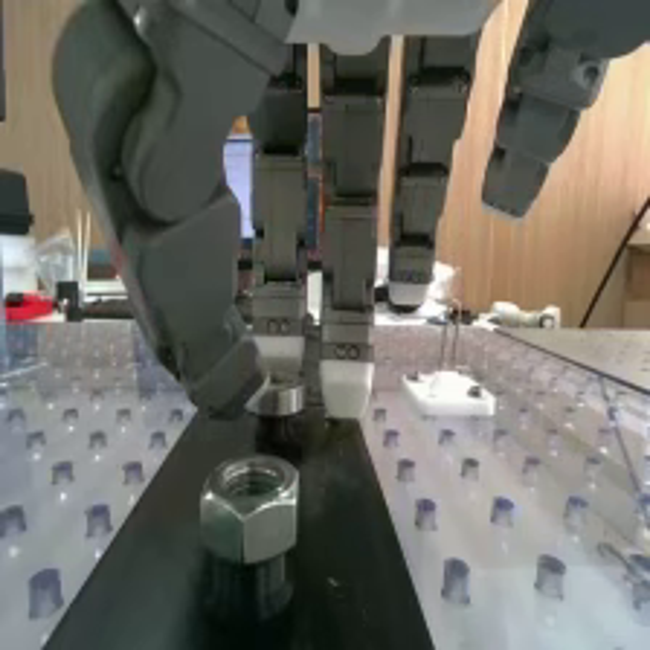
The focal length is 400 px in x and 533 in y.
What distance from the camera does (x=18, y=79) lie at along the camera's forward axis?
2436 millimetres

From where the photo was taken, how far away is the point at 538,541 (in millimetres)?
109

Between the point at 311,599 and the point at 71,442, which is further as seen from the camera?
the point at 71,442

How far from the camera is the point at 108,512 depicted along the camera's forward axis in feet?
0.375

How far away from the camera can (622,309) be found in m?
2.759

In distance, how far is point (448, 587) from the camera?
0.093 m

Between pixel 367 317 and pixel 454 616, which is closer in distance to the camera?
pixel 454 616

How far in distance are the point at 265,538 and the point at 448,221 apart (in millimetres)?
2633

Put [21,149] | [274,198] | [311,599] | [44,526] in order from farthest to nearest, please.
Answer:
[21,149]
[274,198]
[44,526]
[311,599]

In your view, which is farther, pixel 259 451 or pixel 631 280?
pixel 631 280

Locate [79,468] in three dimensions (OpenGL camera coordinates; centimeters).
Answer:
(-8.8, -3.9, -13.9)

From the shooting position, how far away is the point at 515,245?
2.672 meters

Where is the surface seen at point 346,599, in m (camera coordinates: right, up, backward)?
(0.003, -0.041, -0.078)

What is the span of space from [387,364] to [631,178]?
3.230m

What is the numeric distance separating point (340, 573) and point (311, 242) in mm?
965

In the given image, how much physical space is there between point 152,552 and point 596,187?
129.67 inches

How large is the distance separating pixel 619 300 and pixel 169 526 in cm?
335.8

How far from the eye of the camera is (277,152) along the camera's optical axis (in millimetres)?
141

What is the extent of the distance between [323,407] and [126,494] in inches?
2.88

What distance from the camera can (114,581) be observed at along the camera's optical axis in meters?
0.080

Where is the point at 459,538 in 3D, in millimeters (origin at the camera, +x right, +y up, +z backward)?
(37, -45, -111)

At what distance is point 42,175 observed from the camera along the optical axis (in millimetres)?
2506

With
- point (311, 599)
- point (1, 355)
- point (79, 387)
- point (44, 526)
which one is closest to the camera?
point (311, 599)
